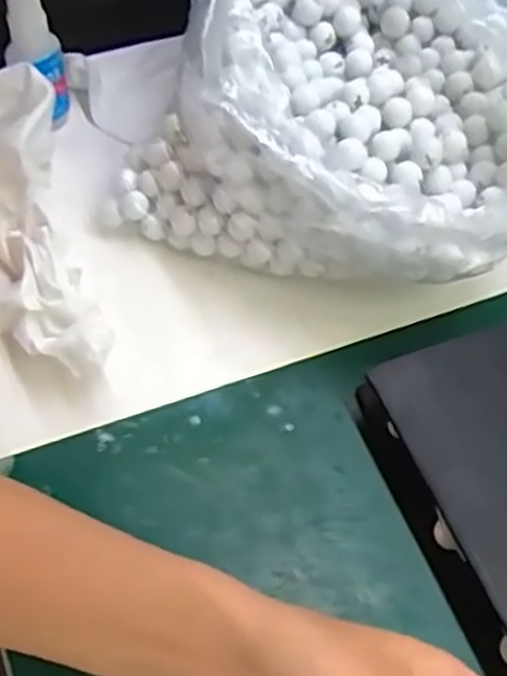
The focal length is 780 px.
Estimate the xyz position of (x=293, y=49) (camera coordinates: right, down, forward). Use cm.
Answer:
(2.3, -16.1, 47.3)

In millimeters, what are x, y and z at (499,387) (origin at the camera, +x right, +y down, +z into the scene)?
(127, 28, 400)

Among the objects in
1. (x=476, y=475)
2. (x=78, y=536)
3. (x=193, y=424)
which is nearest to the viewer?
(x=78, y=536)

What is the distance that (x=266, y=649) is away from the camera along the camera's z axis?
26.6 centimetres

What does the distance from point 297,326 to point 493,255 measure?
0.11 m

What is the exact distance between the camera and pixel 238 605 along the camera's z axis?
27.4 cm

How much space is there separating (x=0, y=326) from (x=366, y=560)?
23.4 centimetres

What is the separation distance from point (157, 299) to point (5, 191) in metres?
0.10

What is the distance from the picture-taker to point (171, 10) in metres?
0.56

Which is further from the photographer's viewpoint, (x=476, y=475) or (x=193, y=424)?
(x=193, y=424)

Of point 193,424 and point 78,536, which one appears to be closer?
point 78,536

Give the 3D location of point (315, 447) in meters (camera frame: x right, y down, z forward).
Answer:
(0.033, 0.060, 0.405)

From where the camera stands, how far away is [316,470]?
39.6cm

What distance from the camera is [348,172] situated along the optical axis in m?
0.41

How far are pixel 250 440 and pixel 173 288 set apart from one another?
10.9 centimetres

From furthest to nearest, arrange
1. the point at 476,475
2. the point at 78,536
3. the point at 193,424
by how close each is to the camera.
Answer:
the point at 193,424 > the point at 476,475 > the point at 78,536

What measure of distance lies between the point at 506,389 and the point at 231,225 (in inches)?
6.81

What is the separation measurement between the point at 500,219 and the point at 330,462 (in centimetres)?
14.6

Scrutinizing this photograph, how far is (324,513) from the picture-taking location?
1.254ft

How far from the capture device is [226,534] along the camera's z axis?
373 millimetres

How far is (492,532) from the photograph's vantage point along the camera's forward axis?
1.167 ft

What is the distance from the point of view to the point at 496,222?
15.22 inches
